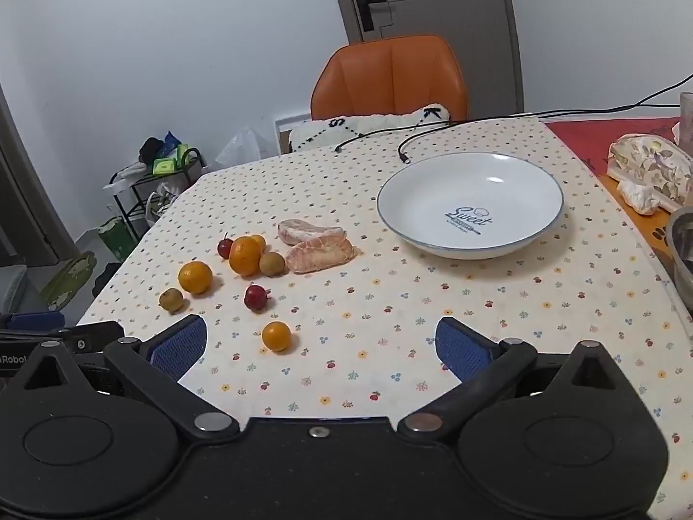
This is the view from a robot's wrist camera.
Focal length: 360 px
Measured lengthwise in real life, which is shorter, the small round orange citrus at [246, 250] or the small orange fruit at [275, 335]?
small orange fruit
If the robot picked up the small round orange citrus, would it need to carry it left or right to reach the white plate at [467, 204]?
right
With respect to the small orange fruit at [275, 335], is the white plate at [467, 204] on the right or the left as seen in the photo?
right
Which direction in the image, down or up, should the small round orange citrus be moved toward the small orange fruit at [275, 335]?
down
Down or up in the picture: which way must the small orange fruit at [275, 335] go to end up at the white plate at [467, 204]?
up
